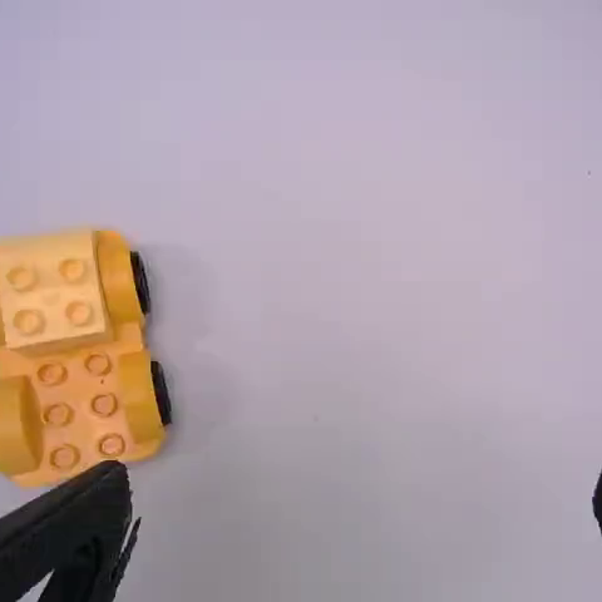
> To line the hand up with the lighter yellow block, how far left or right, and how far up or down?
11.4 cm left, 0.0 cm up
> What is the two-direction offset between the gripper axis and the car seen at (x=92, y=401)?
10.4 cm left, 4.1 cm down
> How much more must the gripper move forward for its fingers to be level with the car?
8.1 cm
